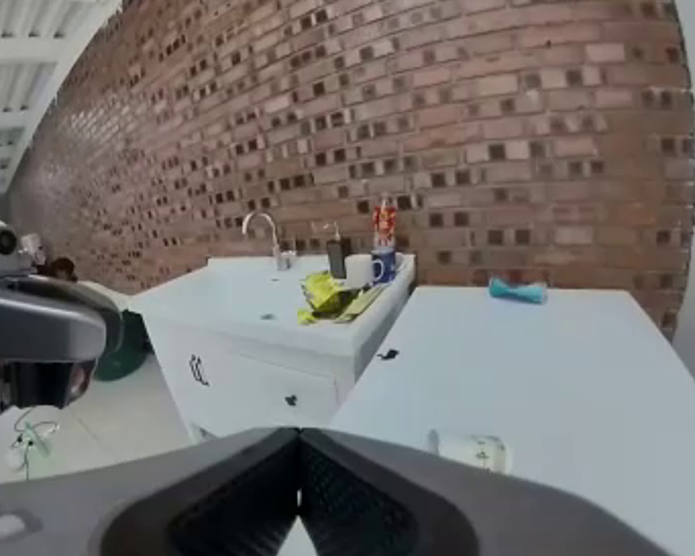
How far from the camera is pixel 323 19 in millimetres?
842

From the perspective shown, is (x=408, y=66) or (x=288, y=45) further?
(x=288, y=45)

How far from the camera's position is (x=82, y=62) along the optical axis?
4.798ft

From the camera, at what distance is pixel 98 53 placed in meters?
1.354

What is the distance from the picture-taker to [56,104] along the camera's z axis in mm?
1818

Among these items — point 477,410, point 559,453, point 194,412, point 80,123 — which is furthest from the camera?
point 80,123

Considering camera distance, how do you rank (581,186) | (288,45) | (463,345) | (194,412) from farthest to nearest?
(194,412) → (288,45) → (581,186) → (463,345)

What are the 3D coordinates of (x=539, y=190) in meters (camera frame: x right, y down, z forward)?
(0.537, -0.237, 0.792)

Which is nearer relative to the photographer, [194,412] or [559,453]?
[559,453]

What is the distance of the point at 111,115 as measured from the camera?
4.873ft

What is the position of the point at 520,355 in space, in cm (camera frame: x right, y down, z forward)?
(33.4, 14.8, 56.1)

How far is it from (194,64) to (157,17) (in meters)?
0.439

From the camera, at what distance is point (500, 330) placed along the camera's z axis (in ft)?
2.134

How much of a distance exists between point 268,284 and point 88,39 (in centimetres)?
224.9

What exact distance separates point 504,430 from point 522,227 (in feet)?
2.082

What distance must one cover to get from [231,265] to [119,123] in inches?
49.58

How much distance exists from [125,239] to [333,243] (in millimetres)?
1740

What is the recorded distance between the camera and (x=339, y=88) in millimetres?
917

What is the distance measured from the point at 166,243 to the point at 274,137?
3.303 feet

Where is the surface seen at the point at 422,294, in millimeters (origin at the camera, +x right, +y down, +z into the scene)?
(217, 47, 889)

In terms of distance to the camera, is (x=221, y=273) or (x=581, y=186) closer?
(x=581, y=186)

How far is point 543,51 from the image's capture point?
2.134 ft

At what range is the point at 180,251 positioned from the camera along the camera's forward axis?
157.3 centimetres
